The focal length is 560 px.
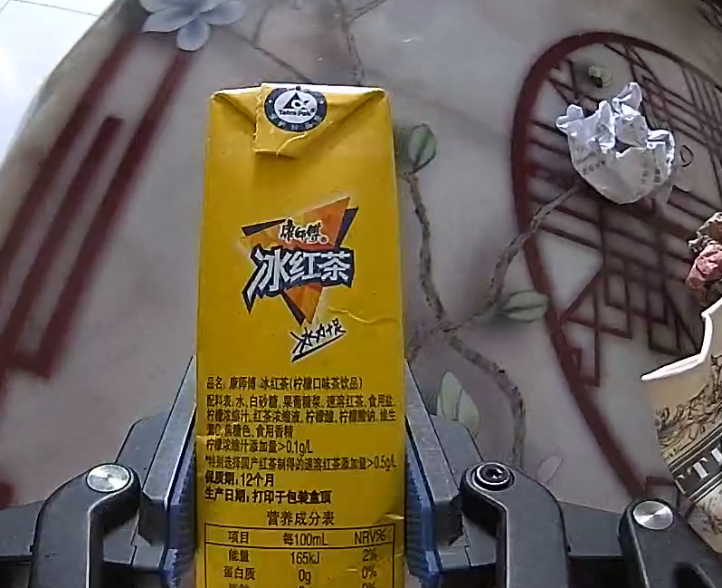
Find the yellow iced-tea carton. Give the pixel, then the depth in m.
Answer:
(299, 280), 0.094 m

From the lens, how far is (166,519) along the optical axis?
0.07 m

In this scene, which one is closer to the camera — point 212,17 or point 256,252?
point 256,252

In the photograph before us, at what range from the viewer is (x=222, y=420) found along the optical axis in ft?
0.29

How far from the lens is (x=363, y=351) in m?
0.09

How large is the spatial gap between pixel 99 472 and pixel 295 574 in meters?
0.04

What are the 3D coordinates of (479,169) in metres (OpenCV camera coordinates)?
(0.064, -0.064, 0.286)

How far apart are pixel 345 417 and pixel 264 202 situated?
0.129ft

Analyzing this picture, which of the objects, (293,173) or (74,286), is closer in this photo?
(293,173)

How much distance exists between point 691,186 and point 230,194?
37.6 cm

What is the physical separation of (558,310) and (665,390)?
9.9cm

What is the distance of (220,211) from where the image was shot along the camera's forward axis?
9.4 cm

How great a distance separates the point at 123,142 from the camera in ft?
0.74

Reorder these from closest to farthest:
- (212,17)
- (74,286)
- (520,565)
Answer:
(520,565)
(74,286)
(212,17)

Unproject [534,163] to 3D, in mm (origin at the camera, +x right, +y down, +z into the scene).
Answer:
(101, -72, 302)

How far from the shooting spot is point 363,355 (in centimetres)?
9.4

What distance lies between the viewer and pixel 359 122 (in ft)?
0.33

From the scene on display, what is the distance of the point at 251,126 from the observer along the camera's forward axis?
0.10 m
